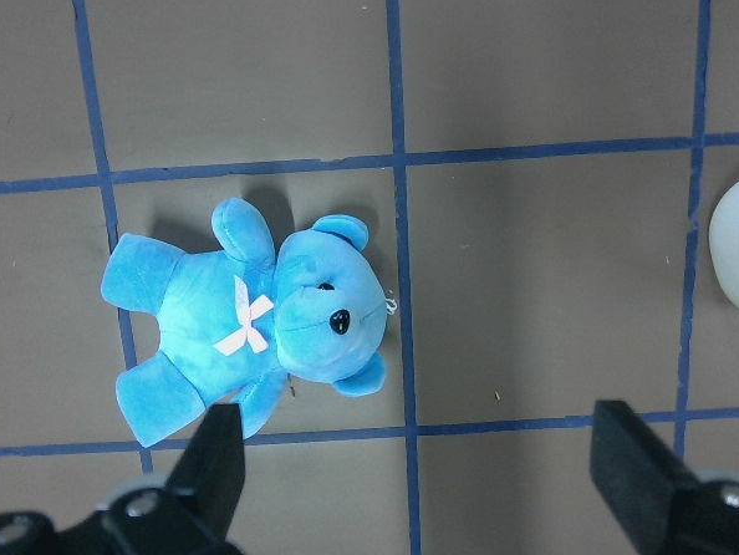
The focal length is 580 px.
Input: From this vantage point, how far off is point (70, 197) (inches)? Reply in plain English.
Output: In camera coordinates, point (70, 197) has a depth of 18.4 inches.
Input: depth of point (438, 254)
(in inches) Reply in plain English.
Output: Point (438, 254) is at a depth of 18.6 inches.
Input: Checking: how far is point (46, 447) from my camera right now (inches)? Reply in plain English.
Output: Relative to the camera, point (46, 447) sits at a depth of 19.6 inches.
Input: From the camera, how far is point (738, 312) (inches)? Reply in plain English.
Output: The camera is separated from point (738, 312) by 18.9 inches.
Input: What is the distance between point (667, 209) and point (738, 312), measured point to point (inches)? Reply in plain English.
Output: Point (667, 209) and point (738, 312) are 4.3 inches apart.
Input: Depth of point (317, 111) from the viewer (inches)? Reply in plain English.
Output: The camera is separated from point (317, 111) by 18.0 inches.
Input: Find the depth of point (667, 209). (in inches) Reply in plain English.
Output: Seen from the camera, point (667, 209) lies at a depth of 18.5 inches.
